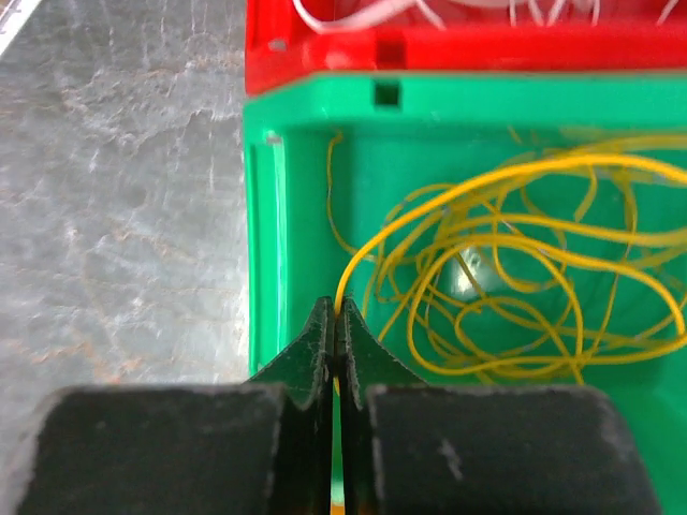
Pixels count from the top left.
Question: What distance separates point (527, 339) from the camera?
Answer: 7.3 inches

Question: In this picture, how far from the camera is point (125, 258)?
Answer: 8.3 inches

Question: delta depth point (159, 362) vs point (307, 333)?
Answer: 4.3 inches

Question: What's the camera's distance to point (233, 86)?
Answer: 7.2 inches

Question: I'd like the distance from the camera to point (152, 32).
Answer: 7.3 inches

